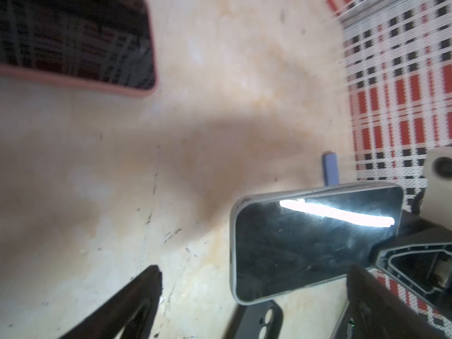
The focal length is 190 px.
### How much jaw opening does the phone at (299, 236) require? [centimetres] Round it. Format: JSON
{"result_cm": 7}

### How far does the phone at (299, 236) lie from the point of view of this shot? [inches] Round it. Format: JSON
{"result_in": 5}

